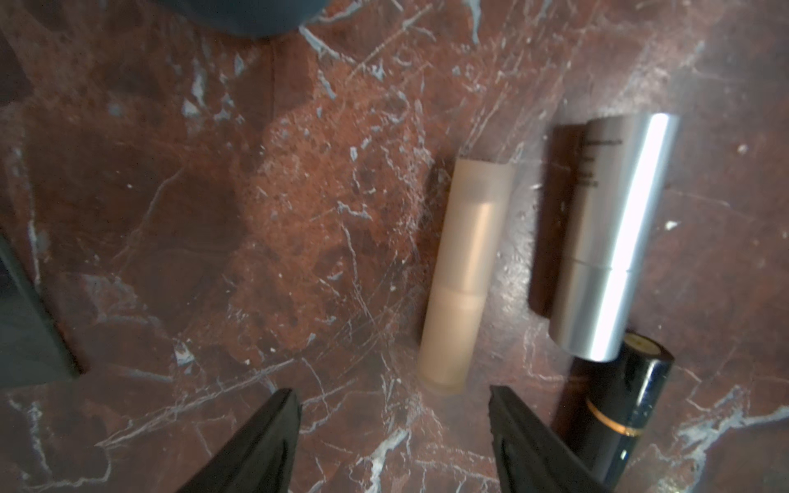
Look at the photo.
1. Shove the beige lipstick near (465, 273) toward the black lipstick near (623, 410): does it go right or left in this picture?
right
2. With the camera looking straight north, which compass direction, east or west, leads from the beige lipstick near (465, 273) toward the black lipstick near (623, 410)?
east
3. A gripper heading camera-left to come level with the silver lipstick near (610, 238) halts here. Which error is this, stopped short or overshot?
overshot
